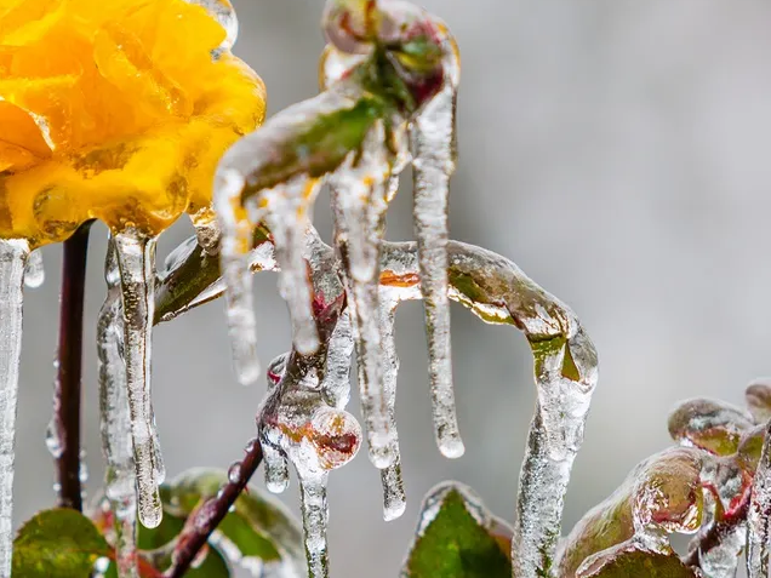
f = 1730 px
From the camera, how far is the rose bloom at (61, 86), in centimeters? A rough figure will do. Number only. 26
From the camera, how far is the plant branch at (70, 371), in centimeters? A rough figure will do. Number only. 31
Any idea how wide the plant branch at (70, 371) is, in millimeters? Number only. 4
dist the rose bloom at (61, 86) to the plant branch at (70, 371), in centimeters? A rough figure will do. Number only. 7
